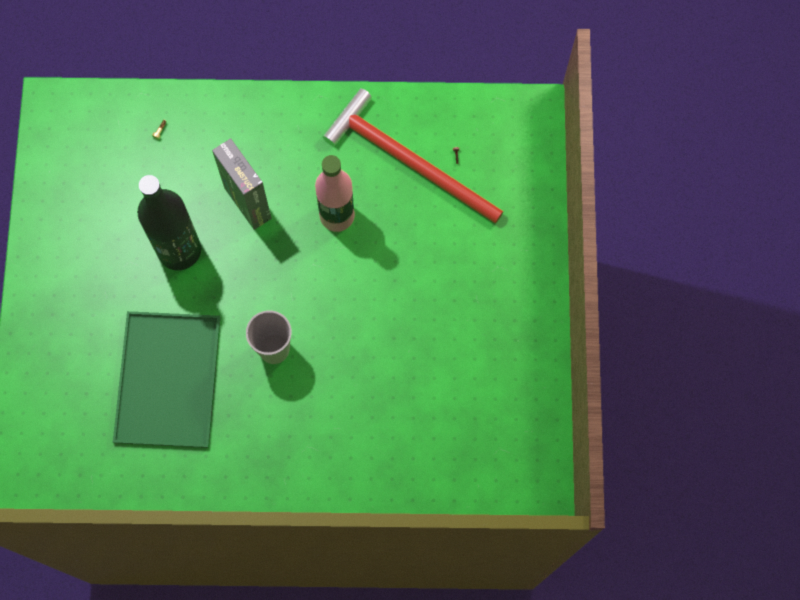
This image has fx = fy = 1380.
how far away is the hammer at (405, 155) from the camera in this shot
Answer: around 2.37m
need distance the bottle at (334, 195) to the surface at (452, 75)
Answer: around 1.31m
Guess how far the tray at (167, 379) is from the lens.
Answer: around 2.28m
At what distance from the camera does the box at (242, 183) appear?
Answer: around 2.20m
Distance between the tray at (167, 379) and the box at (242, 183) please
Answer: around 0.35m
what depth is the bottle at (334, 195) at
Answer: around 2.21m
